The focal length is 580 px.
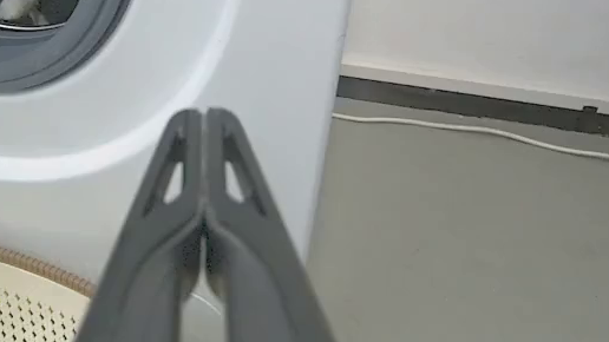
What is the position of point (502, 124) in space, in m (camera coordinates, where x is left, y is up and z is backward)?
(-0.317, 0.080, -1.015)

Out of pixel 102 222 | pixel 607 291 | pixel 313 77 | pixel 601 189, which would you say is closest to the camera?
pixel 313 77

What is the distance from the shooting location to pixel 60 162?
46.7 cm

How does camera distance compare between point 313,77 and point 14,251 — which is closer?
point 313,77

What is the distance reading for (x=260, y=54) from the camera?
373 mm

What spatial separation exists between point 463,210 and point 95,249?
54.5cm

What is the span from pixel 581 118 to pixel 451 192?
272 millimetres

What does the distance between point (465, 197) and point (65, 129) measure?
616 mm

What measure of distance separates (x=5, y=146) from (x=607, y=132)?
92.2cm

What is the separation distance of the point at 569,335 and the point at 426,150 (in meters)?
0.342

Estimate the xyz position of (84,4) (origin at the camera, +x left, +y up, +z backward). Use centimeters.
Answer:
(15.3, 11.9, -38.0)

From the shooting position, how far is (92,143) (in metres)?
0.456

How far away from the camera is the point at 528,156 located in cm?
97.9

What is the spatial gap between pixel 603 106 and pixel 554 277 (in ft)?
1.110

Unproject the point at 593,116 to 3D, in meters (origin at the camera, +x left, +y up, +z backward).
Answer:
(-0.448, 0.091, -1.001)

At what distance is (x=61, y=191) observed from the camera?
0.472 m

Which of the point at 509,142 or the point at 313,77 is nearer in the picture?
the point at 313,77

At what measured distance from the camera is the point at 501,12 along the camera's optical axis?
3.035ft

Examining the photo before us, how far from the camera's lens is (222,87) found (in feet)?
1.280

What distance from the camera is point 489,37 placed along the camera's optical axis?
3.120ft

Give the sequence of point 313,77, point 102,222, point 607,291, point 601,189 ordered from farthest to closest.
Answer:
1. point 601,189
2. point 607,291
3. point 102,222
4. point 313,77

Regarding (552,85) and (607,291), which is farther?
(552,85)

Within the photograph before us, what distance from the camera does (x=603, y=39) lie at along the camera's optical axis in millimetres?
930
